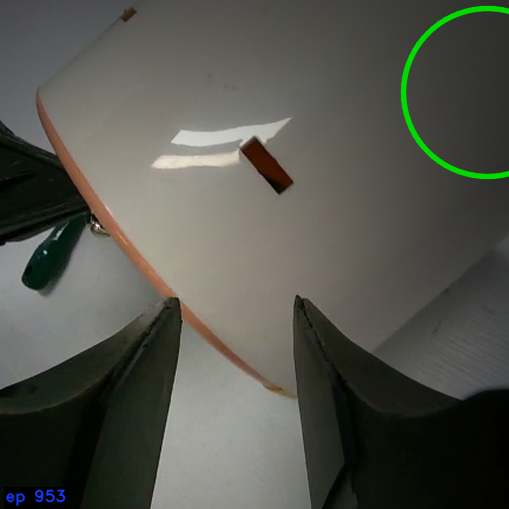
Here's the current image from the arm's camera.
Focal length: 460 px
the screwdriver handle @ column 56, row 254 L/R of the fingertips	Left
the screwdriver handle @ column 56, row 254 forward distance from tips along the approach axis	228 mm
